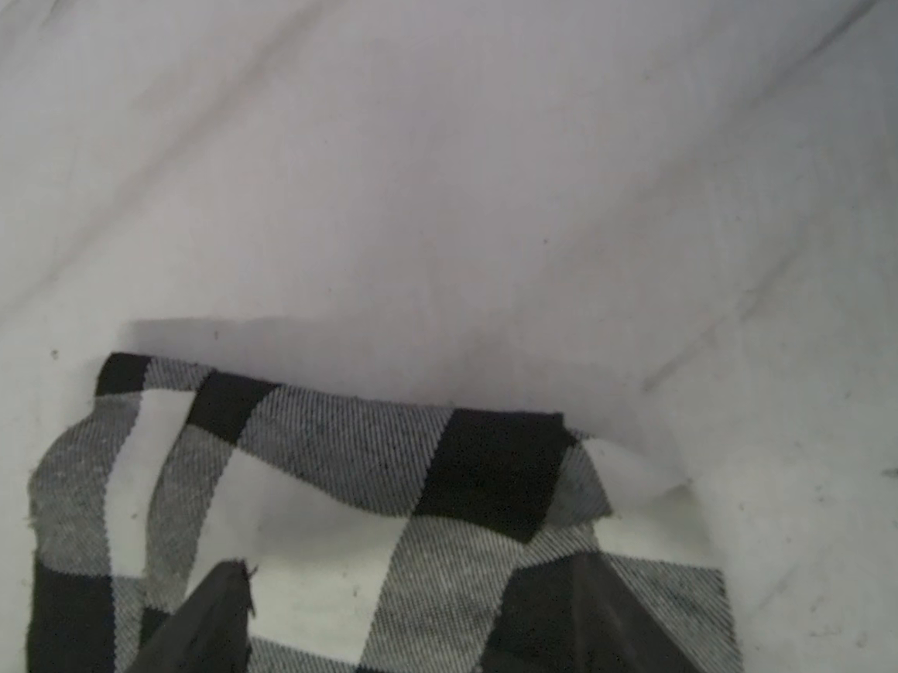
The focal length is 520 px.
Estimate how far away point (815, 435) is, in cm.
12.1
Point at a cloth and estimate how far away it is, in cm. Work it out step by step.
Pixel: (409, 522)
Edges: (35, 557), (715, 567)
Apparent span = sqrt((715 - 35)**2 + (567 - 557)**2) = 680 px
Physical span ~ 16.3 cm
Depth = focal length * physical span / apparent span = 520 * 16.3 / 680 = 12.5 cm
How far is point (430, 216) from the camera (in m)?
0.13
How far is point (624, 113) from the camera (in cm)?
12.5
